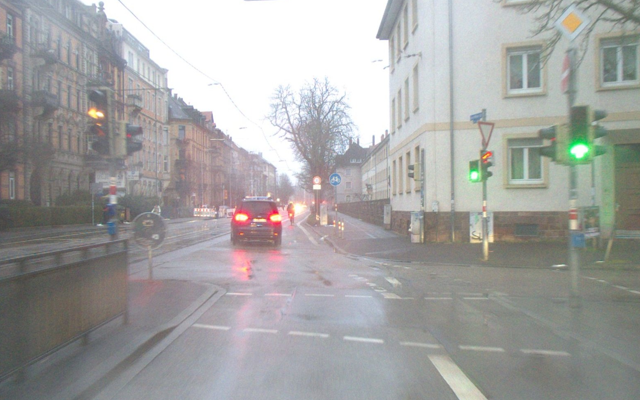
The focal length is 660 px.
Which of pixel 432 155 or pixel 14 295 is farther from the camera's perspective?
pixel 432 155

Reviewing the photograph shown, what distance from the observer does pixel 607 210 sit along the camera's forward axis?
21671 mm

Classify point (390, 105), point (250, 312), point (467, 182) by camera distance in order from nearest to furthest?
point (250, 312) < point (467, 182) < point (390, 105)

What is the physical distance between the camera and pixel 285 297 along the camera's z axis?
11181mm

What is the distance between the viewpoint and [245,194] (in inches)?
959

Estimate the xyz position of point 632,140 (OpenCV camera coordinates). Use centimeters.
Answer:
(1036, -189, 2172)

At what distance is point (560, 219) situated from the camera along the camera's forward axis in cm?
2215

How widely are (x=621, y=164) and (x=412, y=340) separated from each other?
16.9m

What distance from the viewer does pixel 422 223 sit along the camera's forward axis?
24121 millimetres

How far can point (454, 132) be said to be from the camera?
23.5 m

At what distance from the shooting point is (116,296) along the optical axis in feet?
25.0

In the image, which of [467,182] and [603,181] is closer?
[603,181]

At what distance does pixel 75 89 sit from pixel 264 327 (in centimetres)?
5804

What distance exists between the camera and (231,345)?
7458mm

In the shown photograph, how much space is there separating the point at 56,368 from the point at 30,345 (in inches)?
26.1

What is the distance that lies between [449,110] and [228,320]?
53.6ft

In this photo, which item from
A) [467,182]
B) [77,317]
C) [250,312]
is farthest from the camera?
[467,182]

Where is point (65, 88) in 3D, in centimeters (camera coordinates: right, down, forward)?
(-2229, -931, 5892)

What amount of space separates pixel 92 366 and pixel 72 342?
0.44 meters

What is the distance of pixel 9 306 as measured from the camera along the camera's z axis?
501 centimetres

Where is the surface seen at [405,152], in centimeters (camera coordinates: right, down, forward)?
(389, -203, 3005)

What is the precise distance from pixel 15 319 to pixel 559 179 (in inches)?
790

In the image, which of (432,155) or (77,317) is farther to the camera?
(432,155)
